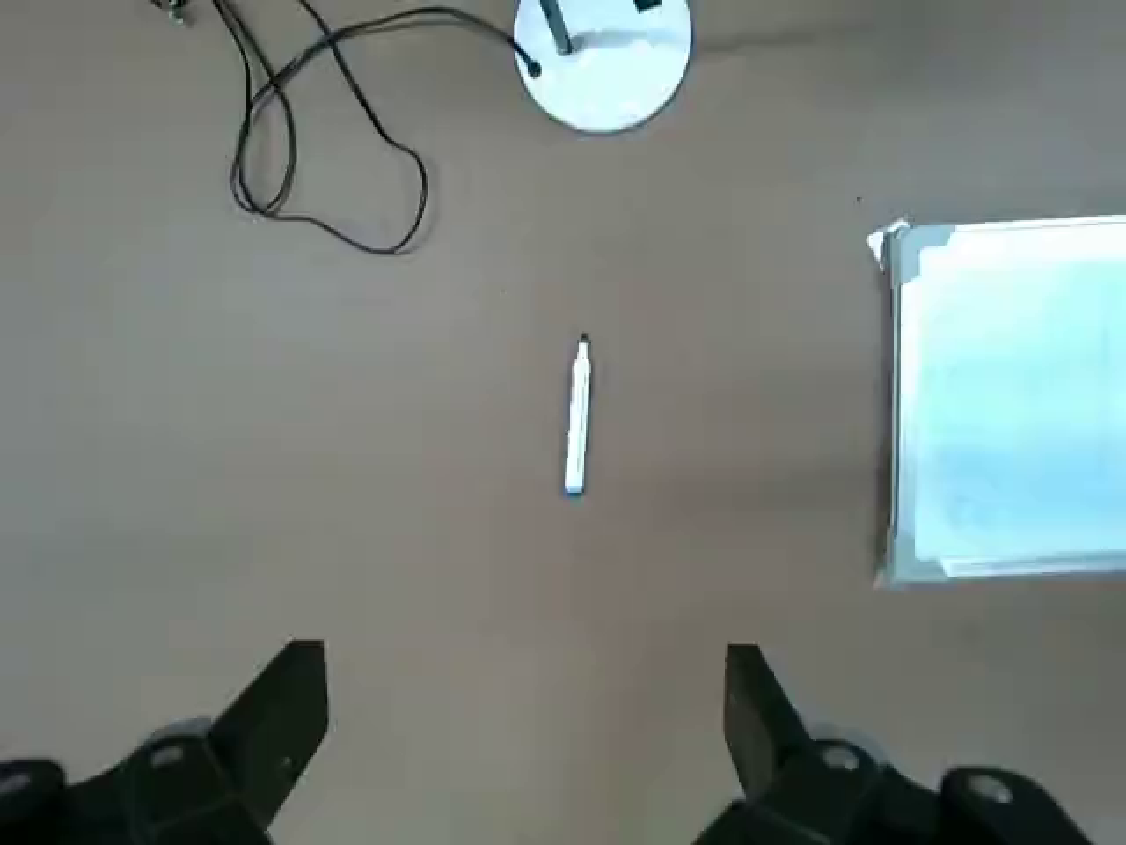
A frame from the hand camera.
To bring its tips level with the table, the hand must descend forty-three centimetres.
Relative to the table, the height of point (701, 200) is zero centimetres.
